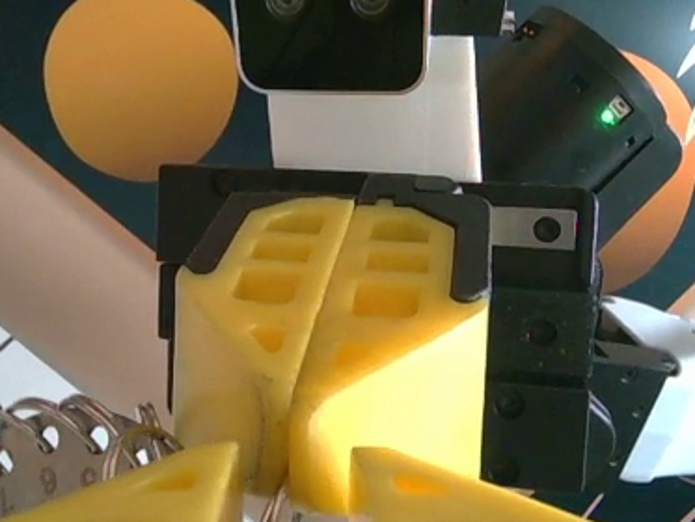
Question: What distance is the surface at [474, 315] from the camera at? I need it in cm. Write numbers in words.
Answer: Eleven centimetres.

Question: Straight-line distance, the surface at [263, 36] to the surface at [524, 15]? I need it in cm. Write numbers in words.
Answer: Fifty-three centimetres.

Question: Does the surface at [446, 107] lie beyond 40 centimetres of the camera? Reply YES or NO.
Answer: NO.

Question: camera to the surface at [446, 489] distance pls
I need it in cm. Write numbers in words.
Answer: Eight centimetres.

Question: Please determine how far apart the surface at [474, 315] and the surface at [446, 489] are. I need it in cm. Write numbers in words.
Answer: Four centimetres.

